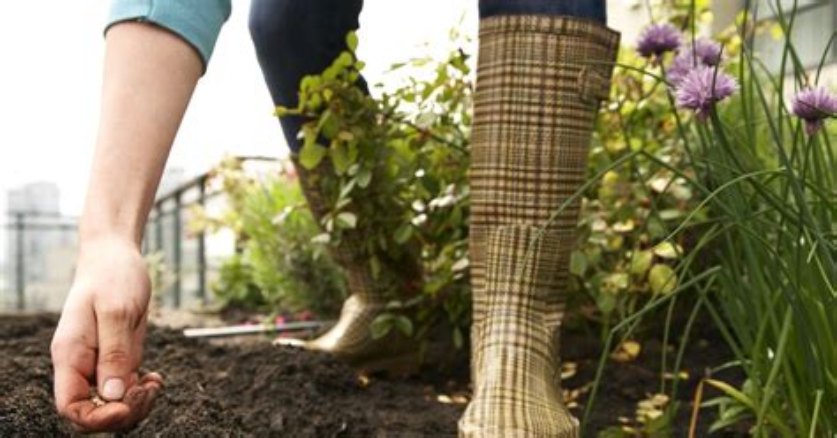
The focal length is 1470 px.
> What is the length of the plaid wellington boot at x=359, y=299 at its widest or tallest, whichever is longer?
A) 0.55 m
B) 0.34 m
B) 0.34 m
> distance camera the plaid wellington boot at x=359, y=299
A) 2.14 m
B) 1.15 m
A) 2.14 m
